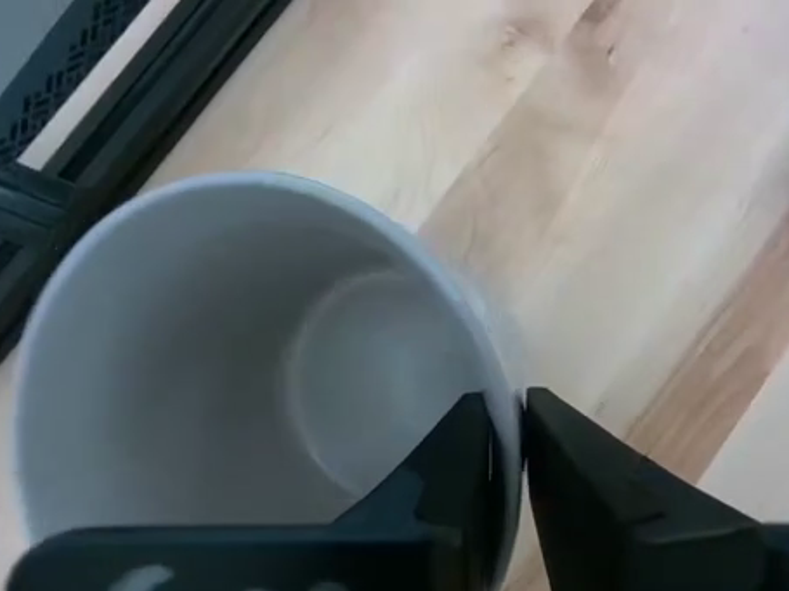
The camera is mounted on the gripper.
Which way should the end effector shift to line up with the light grey mug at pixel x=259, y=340, left or right? -> left
What forward distance along the gripper's pointing direction separates the fingertips from the light grey mug (cm)? -> approx. 6.8 cm
